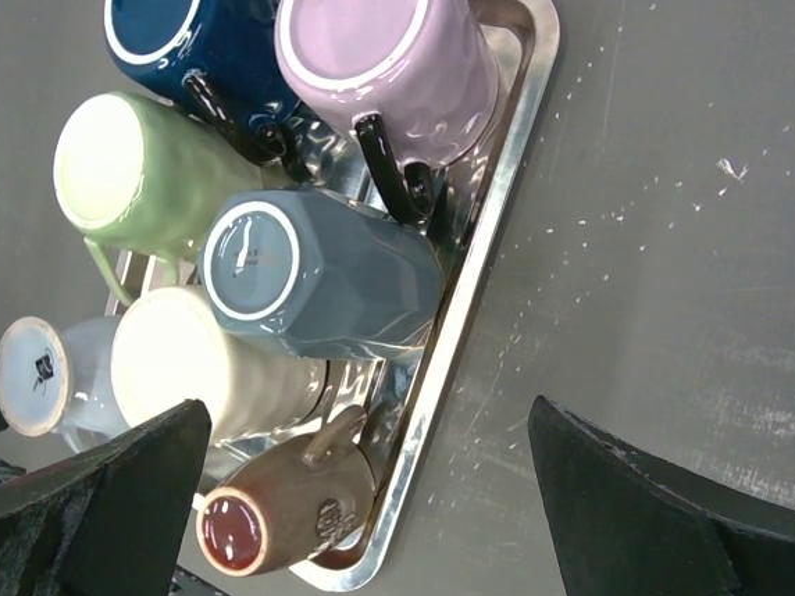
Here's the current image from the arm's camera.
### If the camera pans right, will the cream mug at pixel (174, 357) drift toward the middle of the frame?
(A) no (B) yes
(A)

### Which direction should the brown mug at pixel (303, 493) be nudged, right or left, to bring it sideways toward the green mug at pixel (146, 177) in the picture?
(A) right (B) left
(B)

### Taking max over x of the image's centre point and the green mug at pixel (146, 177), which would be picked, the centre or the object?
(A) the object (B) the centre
(B)

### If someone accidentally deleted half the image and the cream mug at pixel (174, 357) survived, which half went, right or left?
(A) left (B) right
(B)

